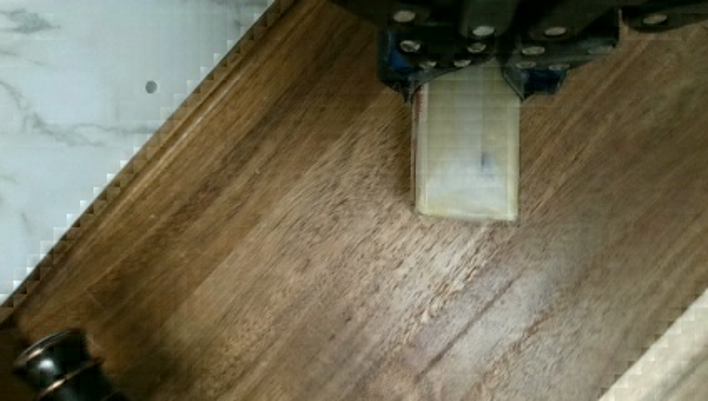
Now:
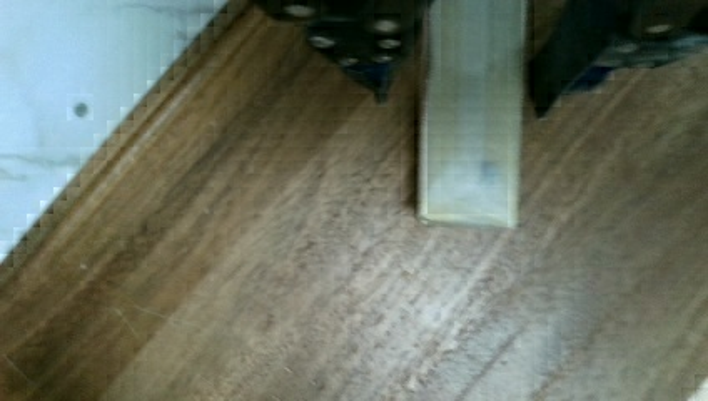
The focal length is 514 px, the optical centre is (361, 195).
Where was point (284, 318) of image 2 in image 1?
[319, 261]
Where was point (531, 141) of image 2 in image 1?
[535, 114]
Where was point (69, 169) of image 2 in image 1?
[140, 136]
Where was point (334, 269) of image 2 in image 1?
[363, 222]
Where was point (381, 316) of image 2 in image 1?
[401, 262]
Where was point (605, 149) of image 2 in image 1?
[596, 123]
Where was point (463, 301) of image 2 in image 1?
[470, 250]
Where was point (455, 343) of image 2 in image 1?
[461, 285]
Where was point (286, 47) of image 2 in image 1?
[326, 35]
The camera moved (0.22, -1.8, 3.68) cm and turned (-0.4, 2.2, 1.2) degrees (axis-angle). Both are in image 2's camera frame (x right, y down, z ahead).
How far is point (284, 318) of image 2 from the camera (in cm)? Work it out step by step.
In image 1: (319, 261)
Lens distortion: small
Corrected for the turn = (319, 261) rotated by (0.4, -2.2, -1.2) degrees = (300, 259)
Disparity in y = 259 − 318 = -59 px
Pixels from centre = 259 − 195 = 64 px
Depth = (focal length × move down − pixels from centre × move ahead) / disparity = (514 × (-1.8) − 64 × 3.68) / (-59) = (-925.2 − 235.52) / (-59) = -1160.72 / (-59) = 19.7 cm
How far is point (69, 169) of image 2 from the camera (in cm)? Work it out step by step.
In image 1: (140, 136)
Lens distortion: small
Corrected for the turn = (140, 136) rotated by (0.4, -2.2, -1.2) degrees = (115, 136)
Disparity in x = 115 − 69 = 46 px
Pixels from centre = 115 − 361 = -246 px
Depth = (focal length × move right − pixels from centre × move ahead) / disparity = (514 × 0.22 − (-246) × 3.68) / 46 = (113.08 − (-905.28)) / 46 = 1018.36 / 46 = 22.1 cm
